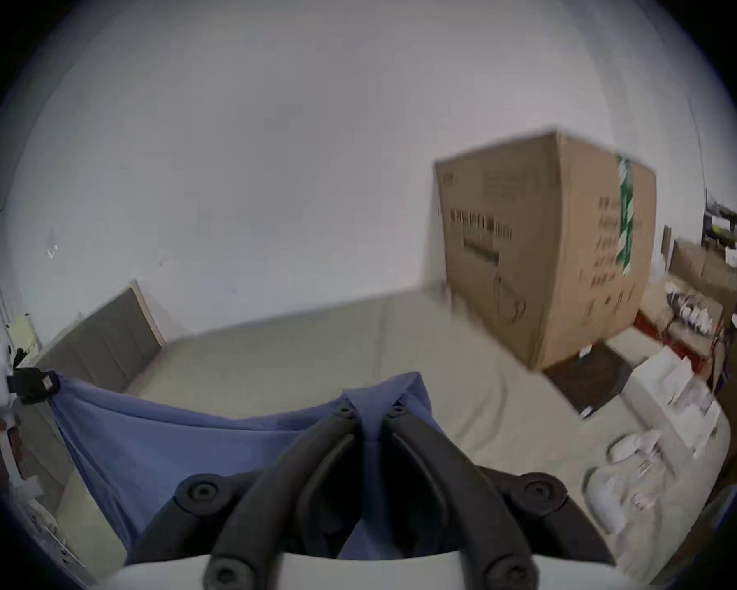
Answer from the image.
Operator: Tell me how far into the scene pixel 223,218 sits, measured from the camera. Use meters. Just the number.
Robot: 0.80
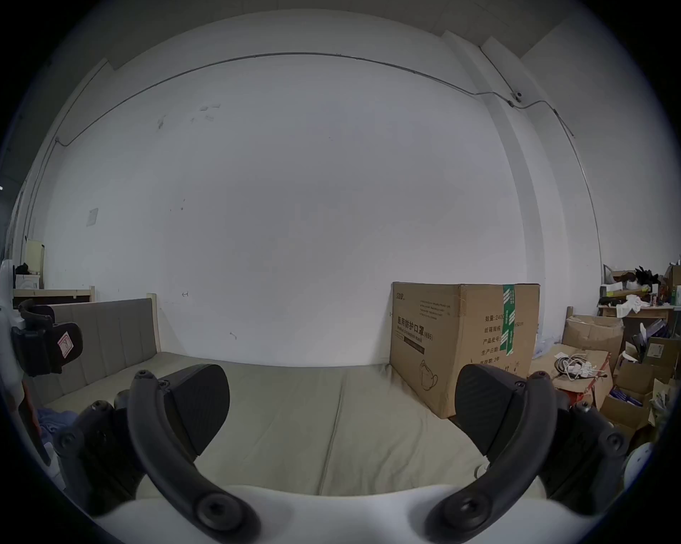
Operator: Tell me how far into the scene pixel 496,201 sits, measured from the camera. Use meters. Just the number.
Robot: 1.30
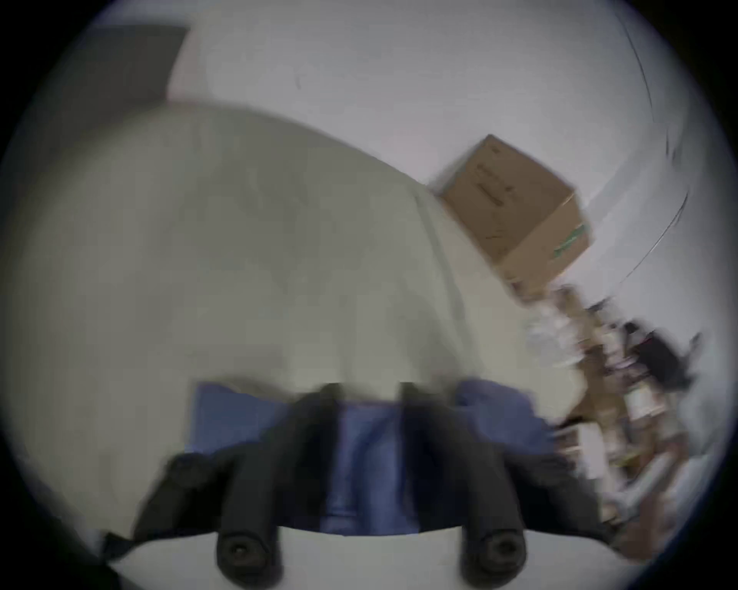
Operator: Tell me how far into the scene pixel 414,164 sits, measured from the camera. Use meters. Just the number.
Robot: 0.99
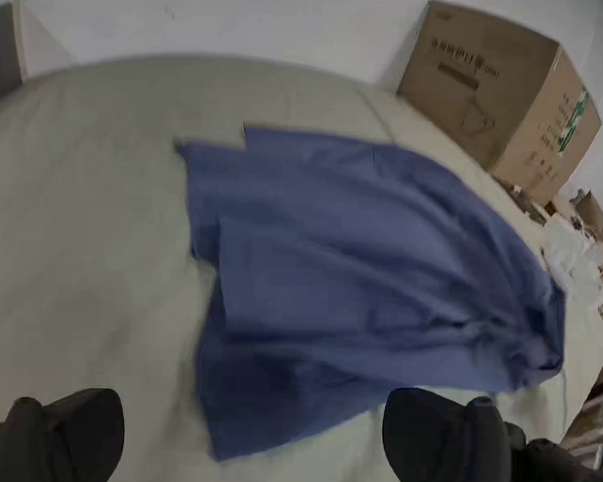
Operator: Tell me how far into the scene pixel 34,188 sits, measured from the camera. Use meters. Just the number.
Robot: 0.19
